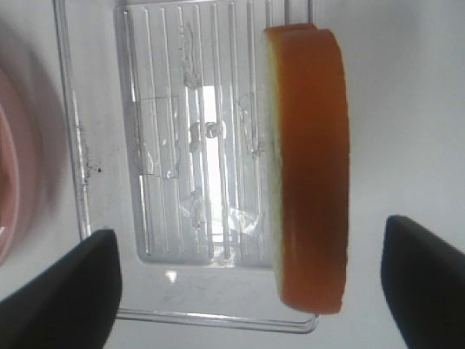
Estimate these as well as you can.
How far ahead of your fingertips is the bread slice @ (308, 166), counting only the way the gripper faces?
0.005 m

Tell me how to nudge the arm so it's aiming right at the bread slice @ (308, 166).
Right by 0.018 m / up by 0.024 m

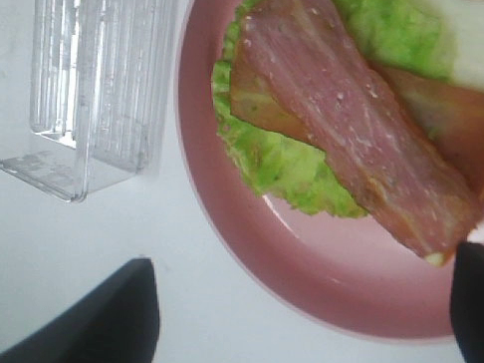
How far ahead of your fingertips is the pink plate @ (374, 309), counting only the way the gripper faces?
0.089 m

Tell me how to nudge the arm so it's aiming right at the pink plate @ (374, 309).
Right by 0.039 m / down by 0.076 m

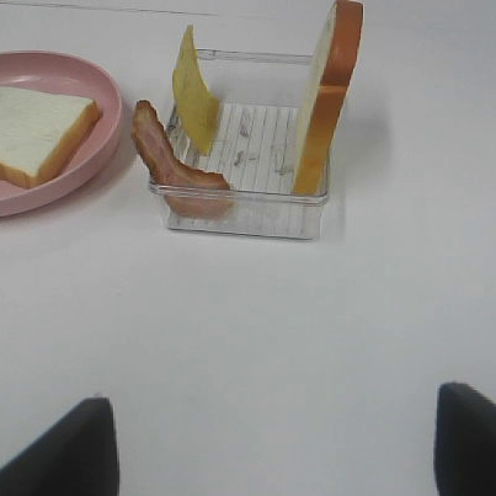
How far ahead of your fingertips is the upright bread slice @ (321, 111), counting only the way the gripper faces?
0.340 m

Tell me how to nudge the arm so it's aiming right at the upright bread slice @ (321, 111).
Right by 0.045 m / up by 0.024 m

